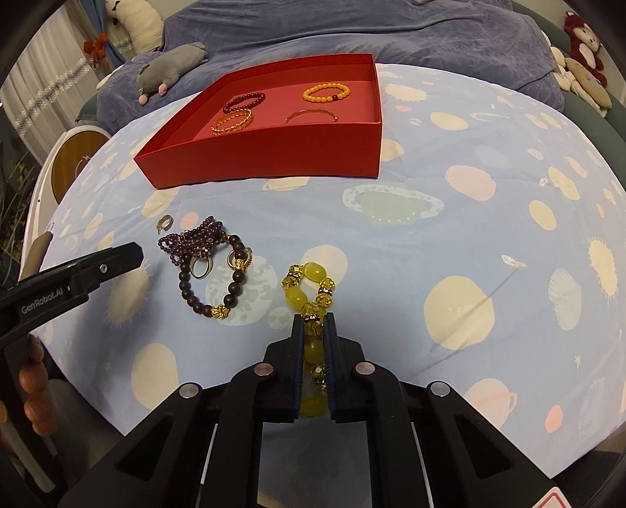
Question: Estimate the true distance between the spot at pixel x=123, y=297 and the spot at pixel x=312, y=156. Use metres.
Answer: 0.200

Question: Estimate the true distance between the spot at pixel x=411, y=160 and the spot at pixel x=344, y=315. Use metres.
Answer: 0.144

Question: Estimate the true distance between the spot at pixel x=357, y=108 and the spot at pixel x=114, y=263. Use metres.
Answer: 0.281

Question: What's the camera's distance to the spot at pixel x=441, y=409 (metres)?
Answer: 0.054

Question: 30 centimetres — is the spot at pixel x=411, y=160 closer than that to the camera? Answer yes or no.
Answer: Yes

